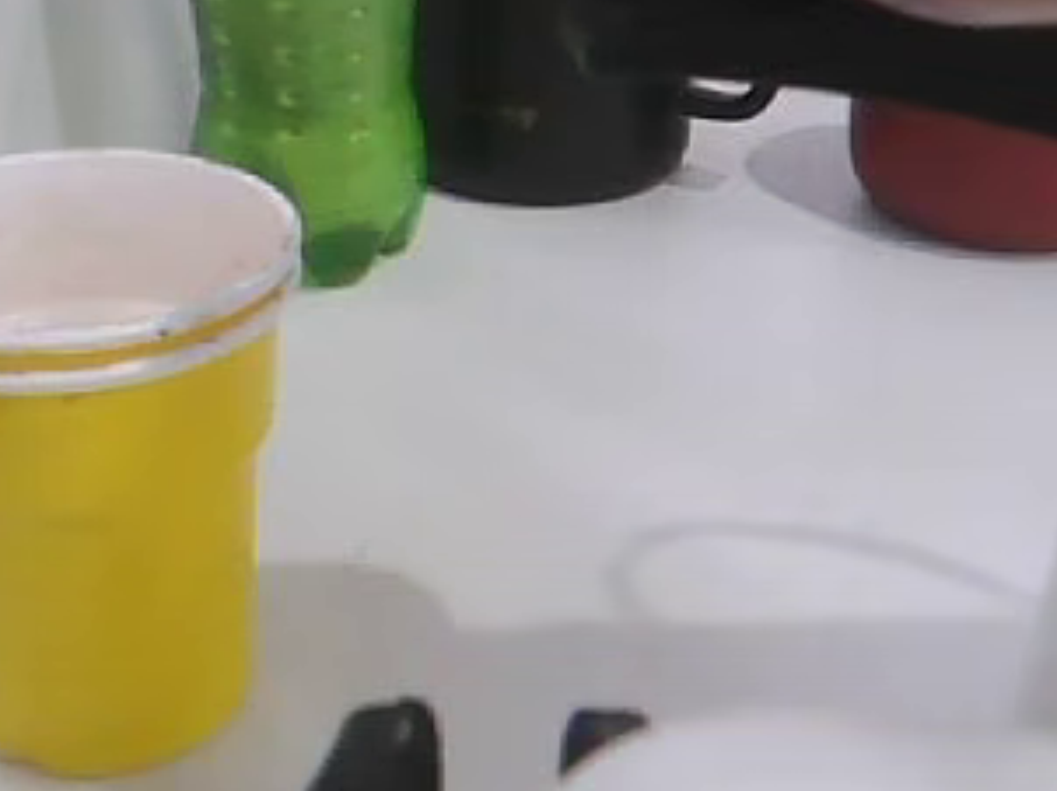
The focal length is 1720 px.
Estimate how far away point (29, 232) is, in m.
0.29
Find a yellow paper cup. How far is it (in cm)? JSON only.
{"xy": [75, 467], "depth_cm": 24.2}
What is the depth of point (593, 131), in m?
0.48
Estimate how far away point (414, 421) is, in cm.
37.8
